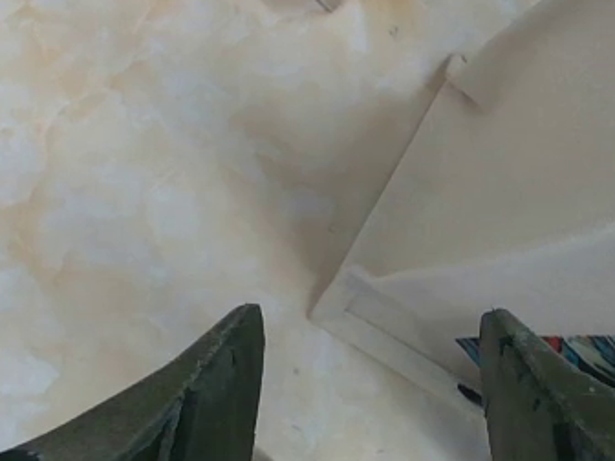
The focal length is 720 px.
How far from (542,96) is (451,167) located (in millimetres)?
65

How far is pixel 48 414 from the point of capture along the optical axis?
0.278 m

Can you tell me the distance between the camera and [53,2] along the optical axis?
0.989ft

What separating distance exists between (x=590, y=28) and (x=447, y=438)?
0.602 feet

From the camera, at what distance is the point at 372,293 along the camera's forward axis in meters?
0.295

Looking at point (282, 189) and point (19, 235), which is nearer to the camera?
point (19, 235)

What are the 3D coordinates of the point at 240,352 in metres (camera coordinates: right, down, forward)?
(-0.012, 0.021, 0.127)

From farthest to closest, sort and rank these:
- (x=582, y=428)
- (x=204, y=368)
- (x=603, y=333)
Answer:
(x=603, y=333) → (x=204, y=368) → (x=582, y=428)

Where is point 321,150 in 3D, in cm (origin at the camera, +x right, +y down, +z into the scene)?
(0.7, -3.5, 32.1)

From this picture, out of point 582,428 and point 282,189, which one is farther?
point 282,189

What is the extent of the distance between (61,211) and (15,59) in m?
0.064

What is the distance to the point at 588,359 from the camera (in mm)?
221

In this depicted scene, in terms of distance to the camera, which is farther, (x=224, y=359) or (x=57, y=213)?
(x=57, y=213)

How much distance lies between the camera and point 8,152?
28.9 cm

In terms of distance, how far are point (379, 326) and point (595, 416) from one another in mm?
223

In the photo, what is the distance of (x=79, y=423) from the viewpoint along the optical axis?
9.2 cm

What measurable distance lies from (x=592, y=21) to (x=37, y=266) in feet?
0.738

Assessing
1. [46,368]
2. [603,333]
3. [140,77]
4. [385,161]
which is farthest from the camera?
[385,161]

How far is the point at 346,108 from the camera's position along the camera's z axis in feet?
1.072

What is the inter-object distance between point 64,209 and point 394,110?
150 mm

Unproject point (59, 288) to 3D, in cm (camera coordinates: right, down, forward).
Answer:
(-9.6, 2.2, 28.6)

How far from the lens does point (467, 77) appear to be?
1.025 feet

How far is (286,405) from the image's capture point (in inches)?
11.84
